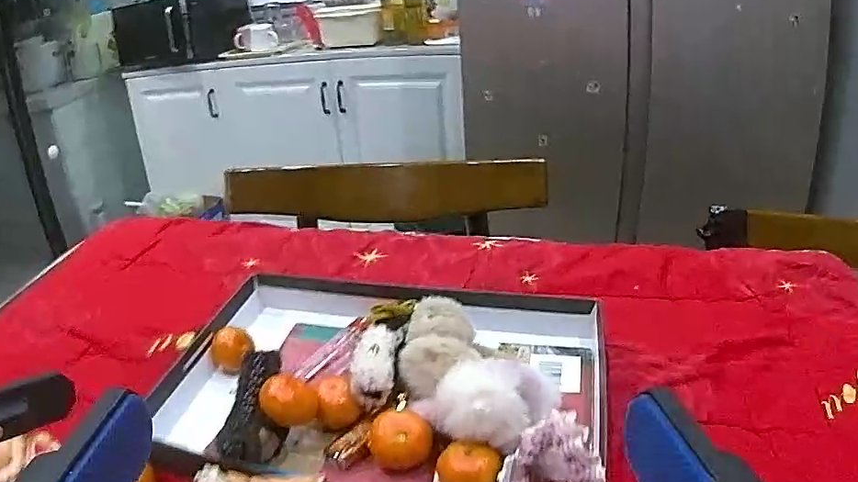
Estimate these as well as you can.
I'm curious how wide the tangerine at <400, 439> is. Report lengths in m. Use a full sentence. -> The physical width of the tangerine at <400, 439> comes out to 0.039 metres.
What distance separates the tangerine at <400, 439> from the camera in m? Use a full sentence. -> Measured from the camera, the tangerine at <400, 439> is 0.332 metres away.
